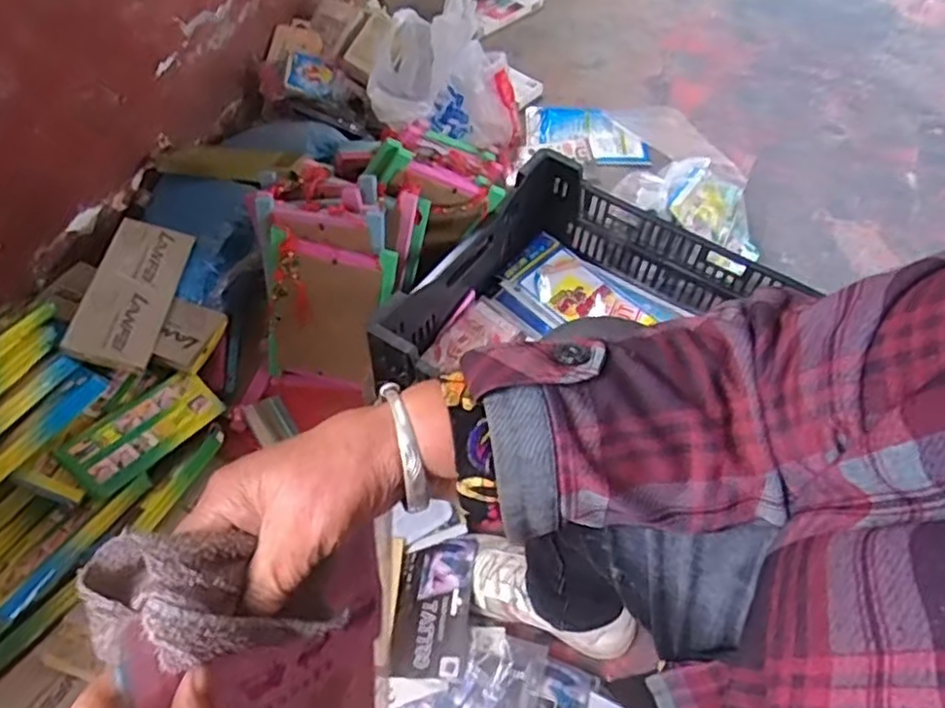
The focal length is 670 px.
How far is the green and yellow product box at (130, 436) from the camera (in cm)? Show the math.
Edges: (76, 479), (207, 386)
Real span ~ 18.4 cm
Span in the image = sqrt((207 - 76)**2 + (479 - 386)**2) = 161 px
Depth = focal length * real span / span in the image = 670 * 18.4 / 161 = 76.6 cm
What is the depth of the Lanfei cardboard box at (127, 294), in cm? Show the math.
Edges: (153, 224), (99, 365)
Real span ~ 18.5 cm
Span in the image = sqrt((153 - 99)**2 + (365 - 224)**2) = 151 px
Depth = focal length * real span / span in the image = 670 * 18.5 / 151 = 82.1 cm
